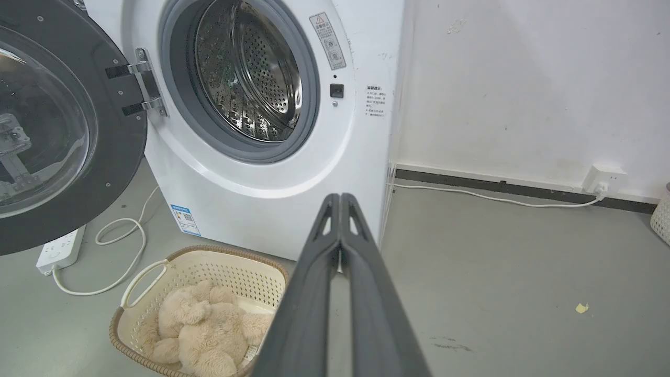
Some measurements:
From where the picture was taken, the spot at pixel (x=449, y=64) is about 80.0 centimetres away.
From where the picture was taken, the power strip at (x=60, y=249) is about 74.6 centimetres away.
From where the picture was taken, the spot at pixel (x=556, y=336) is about 53.6 centimetres away.
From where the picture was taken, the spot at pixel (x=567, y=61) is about 70.4 centimetres away.
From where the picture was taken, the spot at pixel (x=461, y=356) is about 51.9 centimetres away.
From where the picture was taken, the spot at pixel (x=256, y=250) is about 71.7 centimetres away.
